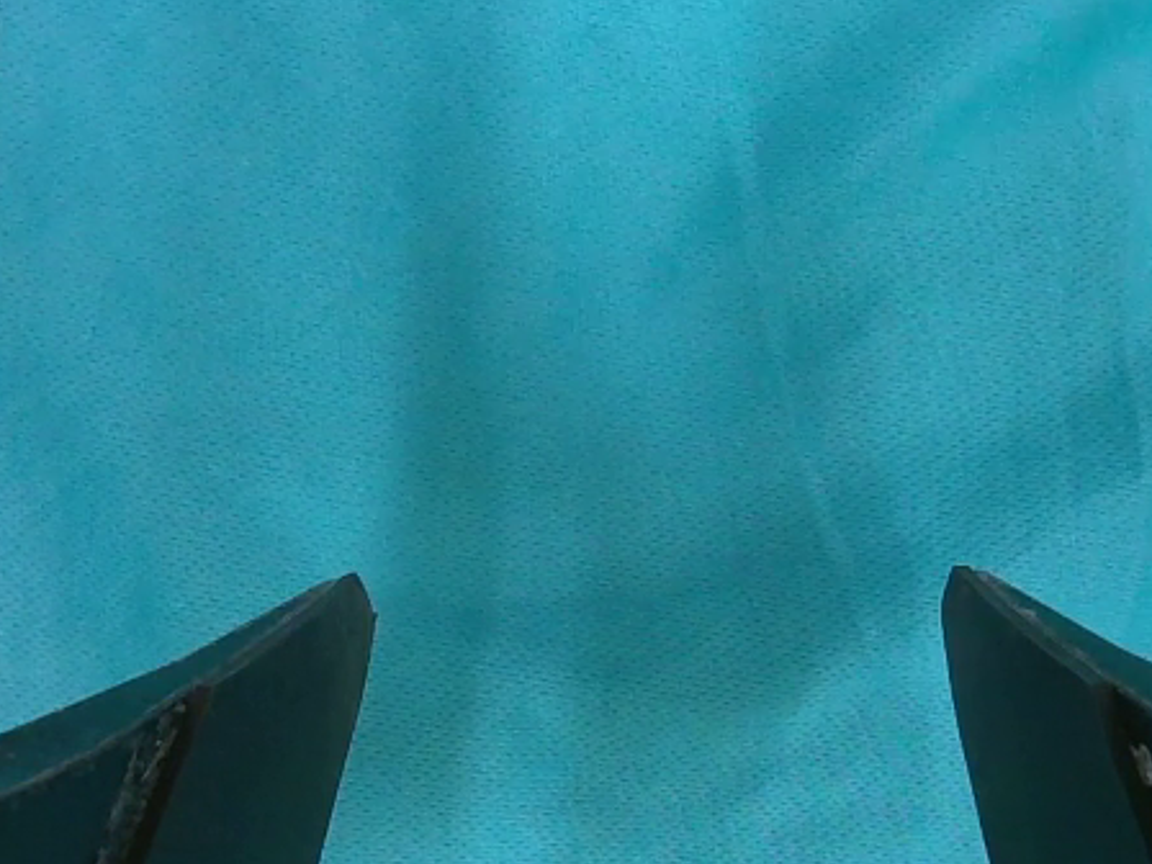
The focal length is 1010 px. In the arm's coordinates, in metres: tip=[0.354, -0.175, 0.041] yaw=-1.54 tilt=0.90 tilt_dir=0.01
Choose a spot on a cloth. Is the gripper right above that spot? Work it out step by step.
Cloth: pixel (641, 261)
Going straight down, the gripper lands at: (651, 585)
Error right in the image ~ -0.002 m
Error up in the image ~ 0.057 m
Image right, in the arm's axes = (cos(yaw), sin(yaw)) = (cos(-1.54), sin(-1.54)) = (0.031, -1.000)
Image up, in the arm's axes = (-sin(yaw), cos(yaw)) = (1.000, 0.031)
Move = error right * image right + error up * image up = -0.002 * (0.031, -1.000) + 0.057 * (1.000, 0.031) = (0.057, 0.004) m
Goal = tip + move = (0.354, -0.175) + (0.057, 0.004) = (0.411, -0.171) m
Length of the move = sqrt(0.057**2 + 0.004**2) = 0.057 m
Lined up (within 0.02 m)? 0.057 >= 0.02, so no
